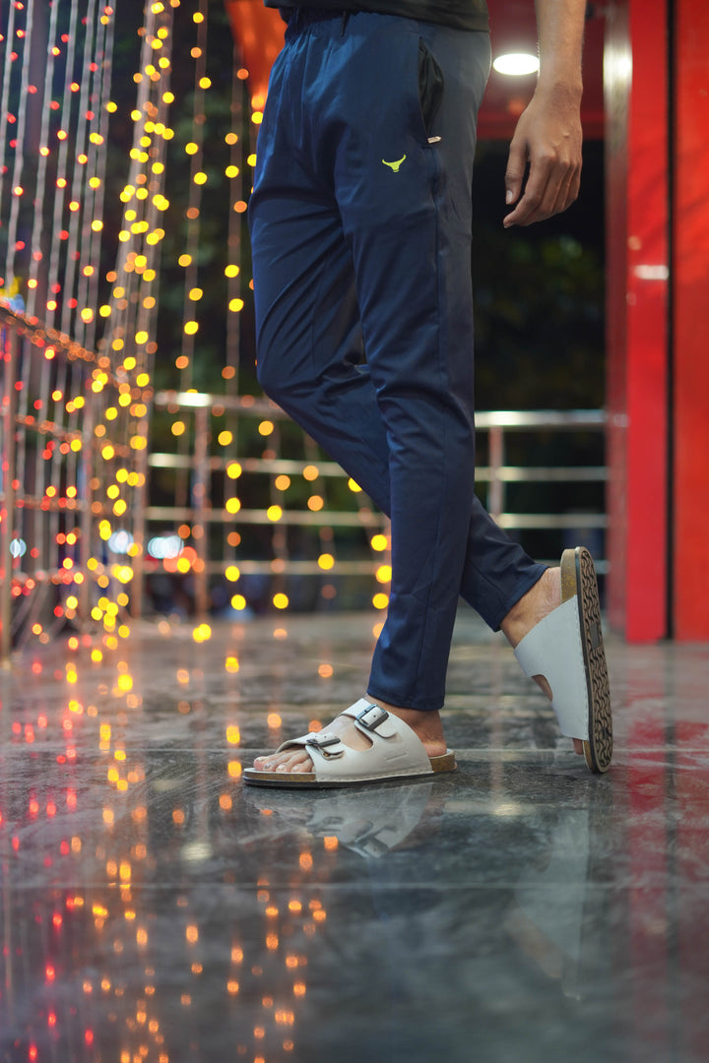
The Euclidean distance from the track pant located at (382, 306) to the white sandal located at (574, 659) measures 1.6 ft.
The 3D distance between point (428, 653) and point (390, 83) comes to 2.2 ft.
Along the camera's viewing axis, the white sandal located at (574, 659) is 6.2 ft out.
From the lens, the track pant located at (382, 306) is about 6.2 ft away.
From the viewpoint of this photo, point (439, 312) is 6.2 ft away.
